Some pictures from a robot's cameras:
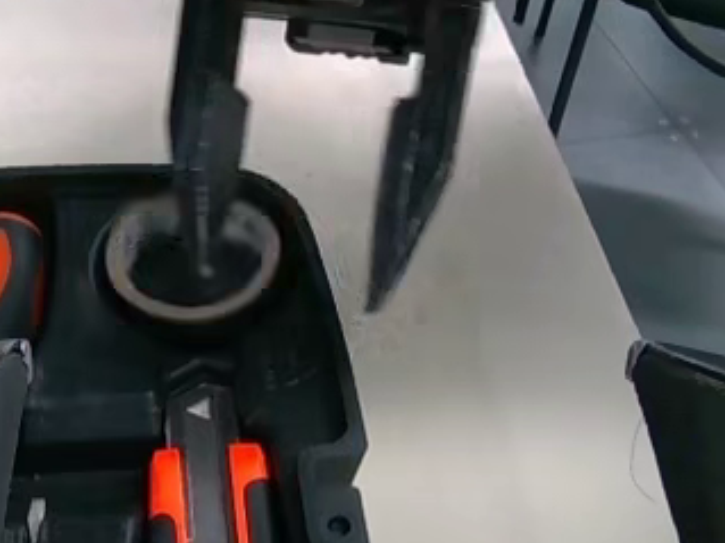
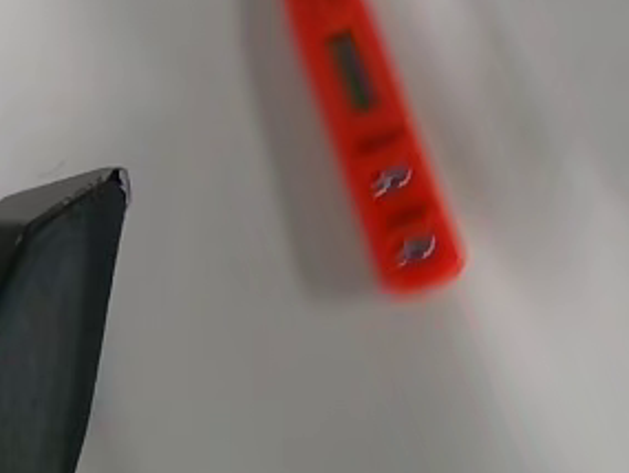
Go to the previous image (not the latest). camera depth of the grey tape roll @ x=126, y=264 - 24.2cm.
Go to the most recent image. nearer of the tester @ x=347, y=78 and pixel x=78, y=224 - Pixel x=78, y=224.
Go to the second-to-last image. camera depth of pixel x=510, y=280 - 27.6cm.
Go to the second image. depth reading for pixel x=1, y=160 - 17.2cm.
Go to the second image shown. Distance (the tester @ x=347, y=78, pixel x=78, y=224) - 9.2cm.
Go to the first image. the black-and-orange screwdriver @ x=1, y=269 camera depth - 23.6cm.
